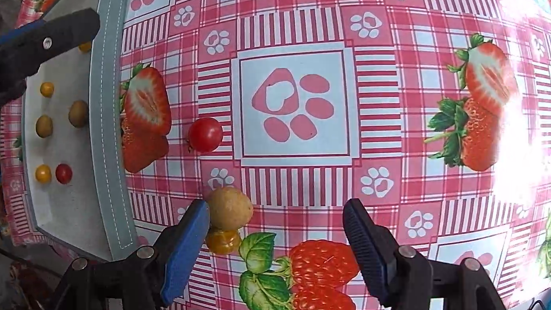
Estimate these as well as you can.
Of the tray and the brown longan, the one sitting further away is the tray.
Width-wise, the red tomato at <205, 134> comes in at 0.022 m.
The red tomato at <205, 134> sits 0.140 m from the camera.
distance from the brown longan at <230, 208> to the tray at <108, 108> is roughly 0.129 m
